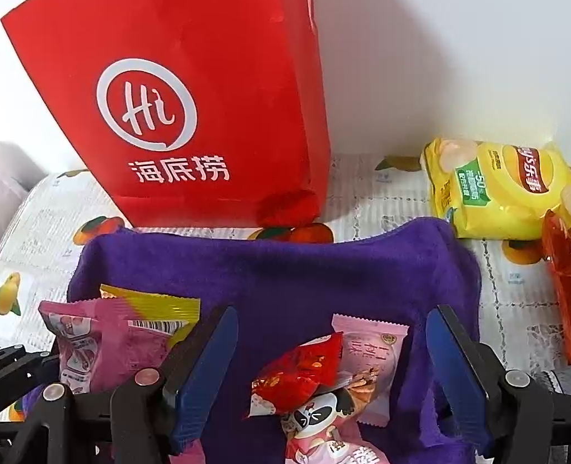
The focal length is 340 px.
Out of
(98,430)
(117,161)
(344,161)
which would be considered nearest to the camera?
(98,430)

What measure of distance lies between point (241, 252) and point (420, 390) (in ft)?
0.565

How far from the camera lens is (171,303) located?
20.2 centimetres

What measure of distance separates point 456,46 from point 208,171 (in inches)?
9.71

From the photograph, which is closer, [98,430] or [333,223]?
[98,430]

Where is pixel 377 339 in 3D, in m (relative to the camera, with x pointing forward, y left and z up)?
(0.216, -0.060, -0.073)

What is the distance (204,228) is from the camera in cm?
34.1

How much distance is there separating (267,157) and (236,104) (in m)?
0.050

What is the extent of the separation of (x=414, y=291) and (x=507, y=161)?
15.5cm

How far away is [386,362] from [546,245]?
169 mm

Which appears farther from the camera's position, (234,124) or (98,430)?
(234,124)

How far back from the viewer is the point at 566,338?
0.624ft

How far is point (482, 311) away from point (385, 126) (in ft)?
0.697

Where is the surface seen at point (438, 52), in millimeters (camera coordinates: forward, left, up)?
(260, -136, 166)

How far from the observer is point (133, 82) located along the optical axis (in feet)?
0.659

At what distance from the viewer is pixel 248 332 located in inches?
10.34

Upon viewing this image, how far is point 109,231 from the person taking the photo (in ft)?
1.226

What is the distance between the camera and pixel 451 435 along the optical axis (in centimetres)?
15.3

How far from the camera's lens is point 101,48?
7.03 inches

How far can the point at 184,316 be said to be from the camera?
0.202 m

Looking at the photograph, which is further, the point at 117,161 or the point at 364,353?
the point at 117,161

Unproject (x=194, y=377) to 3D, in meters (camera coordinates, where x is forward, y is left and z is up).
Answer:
(0.082, 0.025, -0.038)

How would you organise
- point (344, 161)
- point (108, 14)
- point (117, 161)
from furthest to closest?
point (344, 161) → point (117, 161) → point (108, 14)
